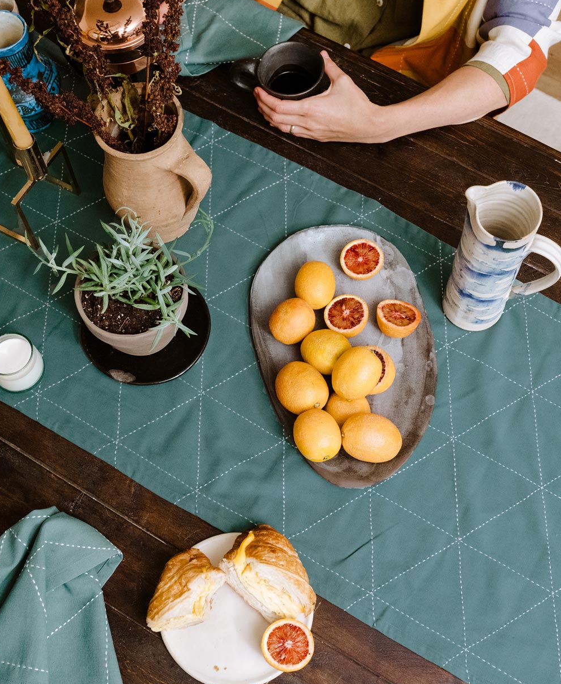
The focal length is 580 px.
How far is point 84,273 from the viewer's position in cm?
79

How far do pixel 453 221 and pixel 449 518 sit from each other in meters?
0.52

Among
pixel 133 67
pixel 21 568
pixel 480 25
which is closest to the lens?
pixel 21 568

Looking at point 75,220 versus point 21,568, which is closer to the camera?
point 21,568

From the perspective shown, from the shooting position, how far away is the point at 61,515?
82 centimetres

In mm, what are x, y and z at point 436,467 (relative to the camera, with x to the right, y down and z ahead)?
(239, 193, 886)

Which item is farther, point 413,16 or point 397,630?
point 413,16

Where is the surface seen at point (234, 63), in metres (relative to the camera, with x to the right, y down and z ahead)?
(-0.08, -0.50, 1.04)

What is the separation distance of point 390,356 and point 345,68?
23.1 inches

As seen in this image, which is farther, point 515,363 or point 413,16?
point 413,16

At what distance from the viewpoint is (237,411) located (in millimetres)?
911

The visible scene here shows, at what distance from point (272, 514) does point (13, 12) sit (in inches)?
36.1

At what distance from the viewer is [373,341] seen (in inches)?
36.9

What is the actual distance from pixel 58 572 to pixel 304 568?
0.34 metres

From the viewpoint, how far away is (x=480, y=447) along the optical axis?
900 millimetres

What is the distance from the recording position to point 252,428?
902 mm

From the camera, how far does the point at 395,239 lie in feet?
3.36

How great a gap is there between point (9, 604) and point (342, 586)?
444mm

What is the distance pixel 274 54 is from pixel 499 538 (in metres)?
0.86

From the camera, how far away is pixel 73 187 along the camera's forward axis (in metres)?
1.02

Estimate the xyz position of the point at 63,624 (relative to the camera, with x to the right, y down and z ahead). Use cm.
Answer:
(-29, 38, 77)

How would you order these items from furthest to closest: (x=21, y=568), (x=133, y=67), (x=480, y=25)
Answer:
(x=480, y=25), (x=133, y=67), (x=21, y=568)

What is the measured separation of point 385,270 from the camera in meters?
0.99
